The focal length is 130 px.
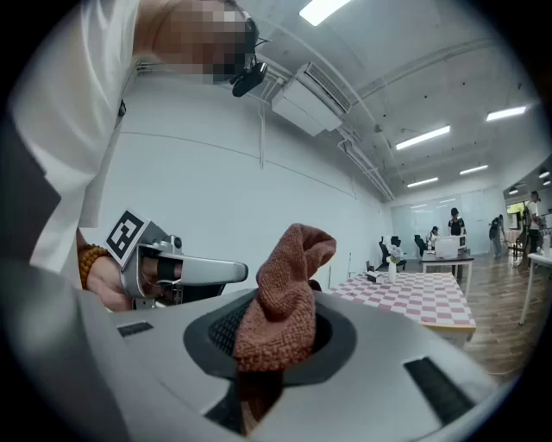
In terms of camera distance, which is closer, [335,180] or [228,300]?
[228,300]

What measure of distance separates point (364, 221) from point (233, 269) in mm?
3609

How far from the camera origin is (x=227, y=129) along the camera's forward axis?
1.218 meters

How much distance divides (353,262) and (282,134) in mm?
2664

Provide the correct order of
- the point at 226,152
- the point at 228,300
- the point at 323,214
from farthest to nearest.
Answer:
the point at 323,214 > the point at 226,152 > the point at 228,300

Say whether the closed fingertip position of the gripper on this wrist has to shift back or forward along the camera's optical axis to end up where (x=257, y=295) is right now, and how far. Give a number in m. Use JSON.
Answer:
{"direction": "back", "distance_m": 0.021}

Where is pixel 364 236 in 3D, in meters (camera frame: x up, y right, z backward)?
(-0.434, 2.178, -2.826)

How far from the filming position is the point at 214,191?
109.5 cm

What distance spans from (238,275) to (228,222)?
1.056m

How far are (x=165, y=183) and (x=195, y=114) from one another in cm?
83.7

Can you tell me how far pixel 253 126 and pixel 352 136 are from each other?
1780mm

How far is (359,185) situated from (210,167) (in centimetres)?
347.2

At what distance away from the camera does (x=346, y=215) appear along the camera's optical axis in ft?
7.767

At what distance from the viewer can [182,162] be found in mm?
953

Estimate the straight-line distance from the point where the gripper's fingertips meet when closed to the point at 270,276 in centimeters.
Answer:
2.2

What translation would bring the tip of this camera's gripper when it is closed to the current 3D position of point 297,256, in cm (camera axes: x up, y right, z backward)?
(2.4, 2.3, 1.0)

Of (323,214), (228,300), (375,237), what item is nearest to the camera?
(228,300)

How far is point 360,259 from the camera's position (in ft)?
8.496

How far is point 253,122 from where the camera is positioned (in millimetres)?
1416

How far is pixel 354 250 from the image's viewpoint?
2.410m

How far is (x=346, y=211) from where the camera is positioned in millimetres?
2403

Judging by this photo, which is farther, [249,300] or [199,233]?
[199,233]

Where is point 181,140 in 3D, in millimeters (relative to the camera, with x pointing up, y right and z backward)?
(747, -892, -950)

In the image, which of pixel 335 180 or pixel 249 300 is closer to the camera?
pixel 249 300

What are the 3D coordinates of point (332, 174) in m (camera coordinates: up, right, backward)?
(0.848, 1.071, -2.280)

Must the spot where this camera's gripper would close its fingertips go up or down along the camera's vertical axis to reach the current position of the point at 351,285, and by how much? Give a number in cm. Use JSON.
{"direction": "down", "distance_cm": 53.0}

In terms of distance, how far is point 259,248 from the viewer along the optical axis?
126.7cm
